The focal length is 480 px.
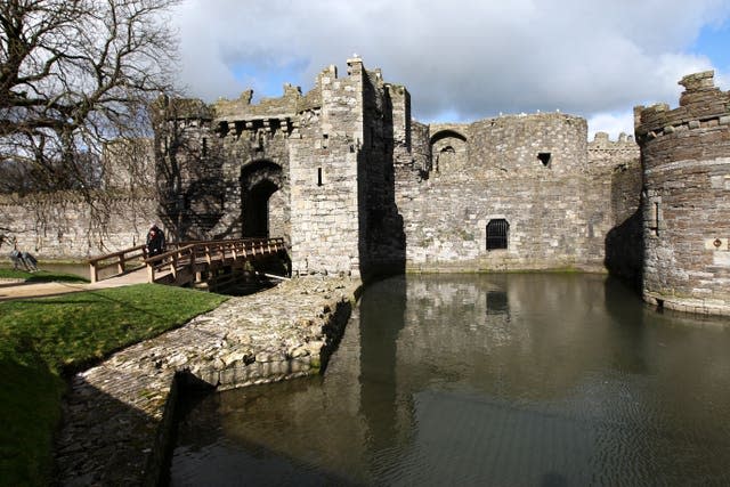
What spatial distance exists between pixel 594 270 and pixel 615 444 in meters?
14.3

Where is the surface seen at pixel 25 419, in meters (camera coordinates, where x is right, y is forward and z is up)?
(-3.02, 4.27, -1.56)

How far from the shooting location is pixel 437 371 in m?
7.36

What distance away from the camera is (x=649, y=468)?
4.54 meters

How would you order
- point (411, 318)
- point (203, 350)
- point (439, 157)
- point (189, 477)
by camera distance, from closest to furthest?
1. point (189, 477)
2. point (203, 350)
3. point (411, 318)
4. point (439, 157)

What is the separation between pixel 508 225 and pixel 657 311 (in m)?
8.52

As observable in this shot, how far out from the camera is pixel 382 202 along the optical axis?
62.1 feet

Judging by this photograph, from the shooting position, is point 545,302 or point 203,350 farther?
point 545,302

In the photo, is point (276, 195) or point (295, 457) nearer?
point (295, 457)

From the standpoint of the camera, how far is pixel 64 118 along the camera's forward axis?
11758mm

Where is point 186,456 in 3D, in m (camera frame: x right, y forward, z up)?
(-1.83, 4.93, -2.19)

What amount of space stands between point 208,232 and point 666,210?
49.5ft

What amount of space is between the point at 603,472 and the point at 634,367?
333cm

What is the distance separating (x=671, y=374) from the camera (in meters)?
6.93

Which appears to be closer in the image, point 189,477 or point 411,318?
point 189,477

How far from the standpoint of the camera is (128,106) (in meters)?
13.3

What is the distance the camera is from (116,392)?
544cm

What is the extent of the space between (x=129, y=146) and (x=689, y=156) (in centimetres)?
1351

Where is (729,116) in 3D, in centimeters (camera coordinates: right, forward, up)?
(718, 947, 249)

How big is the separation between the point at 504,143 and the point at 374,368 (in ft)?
55.9

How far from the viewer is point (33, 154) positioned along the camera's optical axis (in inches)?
423

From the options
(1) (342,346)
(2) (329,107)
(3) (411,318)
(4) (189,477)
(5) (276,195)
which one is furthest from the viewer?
(5) (276,195)

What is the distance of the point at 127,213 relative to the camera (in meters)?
24.8
